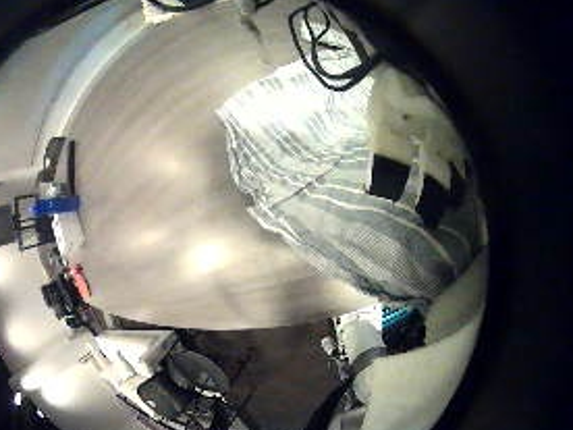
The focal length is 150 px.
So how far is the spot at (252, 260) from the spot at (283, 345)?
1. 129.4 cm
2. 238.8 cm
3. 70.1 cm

1. 129.4 cm

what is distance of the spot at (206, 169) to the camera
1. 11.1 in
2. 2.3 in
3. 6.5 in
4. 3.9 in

1. 11.1 in

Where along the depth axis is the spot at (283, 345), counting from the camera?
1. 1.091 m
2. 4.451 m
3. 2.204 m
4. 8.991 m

1. 1.091 m

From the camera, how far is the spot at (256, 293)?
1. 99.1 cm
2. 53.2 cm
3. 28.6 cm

3. 28.6 cm

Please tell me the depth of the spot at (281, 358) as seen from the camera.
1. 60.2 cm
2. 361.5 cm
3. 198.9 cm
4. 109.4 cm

4. 109.4 cm

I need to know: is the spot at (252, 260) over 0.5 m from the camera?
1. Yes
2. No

2. No

